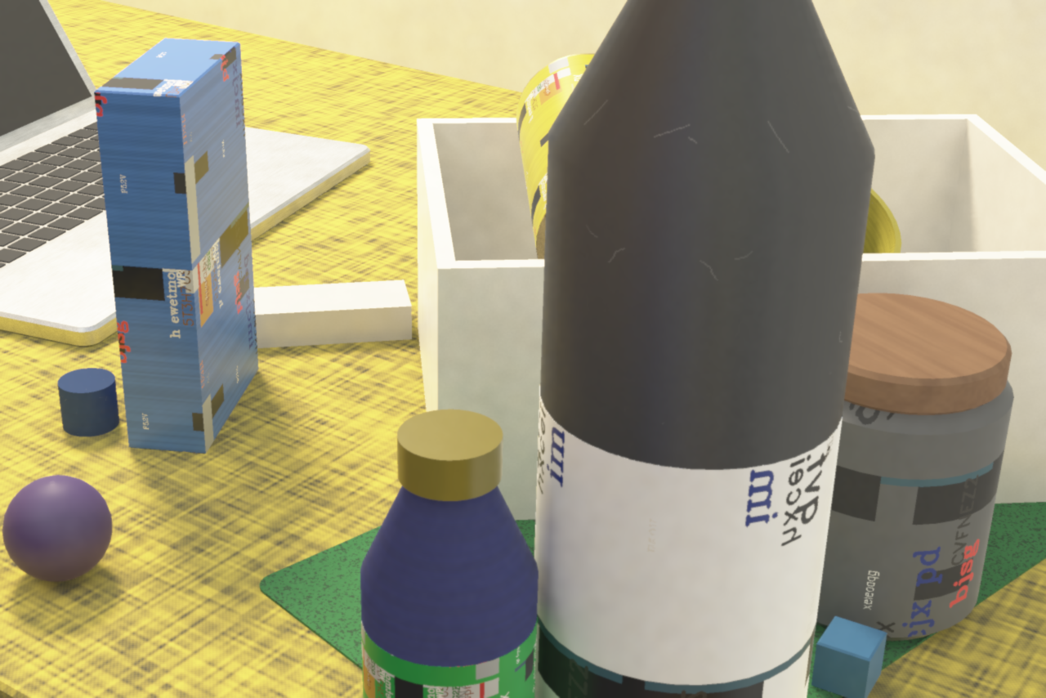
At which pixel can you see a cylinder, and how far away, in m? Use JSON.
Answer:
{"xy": [88, 402], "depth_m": 0.734}

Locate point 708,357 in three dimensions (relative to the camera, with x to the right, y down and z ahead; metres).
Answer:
(0.048, 0.002, 0.401)

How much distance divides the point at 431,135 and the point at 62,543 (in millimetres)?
285

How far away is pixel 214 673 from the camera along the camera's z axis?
22.92 inches

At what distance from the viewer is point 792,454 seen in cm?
42.2

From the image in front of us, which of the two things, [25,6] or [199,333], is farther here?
[25,6]

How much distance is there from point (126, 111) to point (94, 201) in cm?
34.7

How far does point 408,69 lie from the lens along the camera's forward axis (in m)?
1.333

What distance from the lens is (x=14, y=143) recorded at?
1.089 m

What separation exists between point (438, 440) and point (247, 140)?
718 millimetres

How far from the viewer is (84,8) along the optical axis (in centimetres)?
149.8

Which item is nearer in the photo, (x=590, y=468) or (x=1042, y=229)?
(x=590, y=468)

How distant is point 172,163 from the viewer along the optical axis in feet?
2.190

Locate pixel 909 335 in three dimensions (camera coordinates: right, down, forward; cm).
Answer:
(14.7, -0.5, 59.0)

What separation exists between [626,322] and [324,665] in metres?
0.245

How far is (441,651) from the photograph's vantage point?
1.446 feet

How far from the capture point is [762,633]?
0.445 m

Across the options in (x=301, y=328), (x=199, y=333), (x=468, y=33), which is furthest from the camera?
(x=468, y=33)

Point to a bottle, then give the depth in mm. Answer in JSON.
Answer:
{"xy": [449, 571], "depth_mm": 436}
